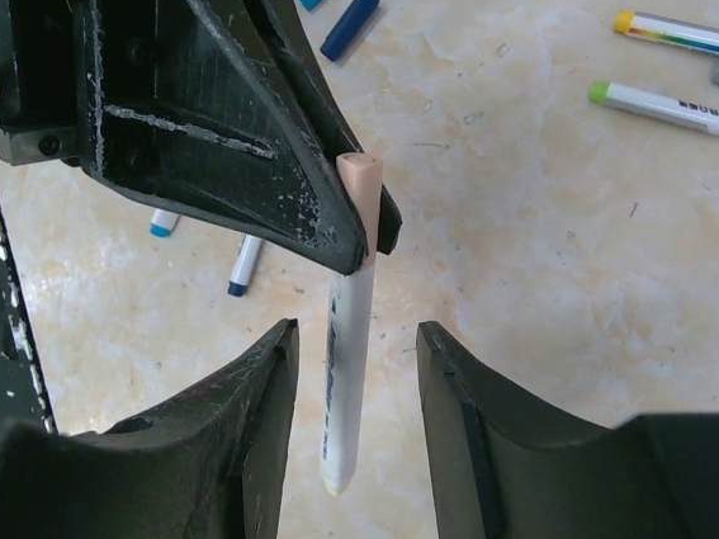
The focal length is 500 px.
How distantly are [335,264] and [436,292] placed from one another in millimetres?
135

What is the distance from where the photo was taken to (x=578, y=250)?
23.8 cm

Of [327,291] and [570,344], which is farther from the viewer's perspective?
[327,291]

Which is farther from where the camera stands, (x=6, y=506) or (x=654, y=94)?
(x=654, y=94)

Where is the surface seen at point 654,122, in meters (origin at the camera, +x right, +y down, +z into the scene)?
(0.142, -0.071, 0.232)

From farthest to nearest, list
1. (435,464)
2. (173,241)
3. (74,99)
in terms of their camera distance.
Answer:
(173,241) > (74,99) > (435,464)

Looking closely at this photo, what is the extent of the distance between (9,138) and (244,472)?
10.7 centimetres

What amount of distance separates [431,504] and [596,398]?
97 millimetres

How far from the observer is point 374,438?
26.1 centimetres

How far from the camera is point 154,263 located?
12.14 inches

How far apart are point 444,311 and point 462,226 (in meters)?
0.045

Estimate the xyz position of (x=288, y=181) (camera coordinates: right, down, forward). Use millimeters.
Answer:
(-18, -23, 129)

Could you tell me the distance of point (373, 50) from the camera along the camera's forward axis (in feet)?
0.906

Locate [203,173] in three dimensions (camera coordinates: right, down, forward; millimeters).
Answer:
(-45, -28, 143)

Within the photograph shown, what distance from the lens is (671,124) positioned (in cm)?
23.0

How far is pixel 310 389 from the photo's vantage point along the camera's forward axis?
27.3cm

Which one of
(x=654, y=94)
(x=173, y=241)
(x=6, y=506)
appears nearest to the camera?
(x=6, y=506)

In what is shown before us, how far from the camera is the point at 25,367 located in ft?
1.084

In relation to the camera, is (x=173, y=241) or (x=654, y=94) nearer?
(x=654, y=94)

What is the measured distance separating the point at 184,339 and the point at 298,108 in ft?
0.694

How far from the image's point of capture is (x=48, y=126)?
0.135 meters

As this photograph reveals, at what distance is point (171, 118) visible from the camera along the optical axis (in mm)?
134

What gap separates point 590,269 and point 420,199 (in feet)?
0.299
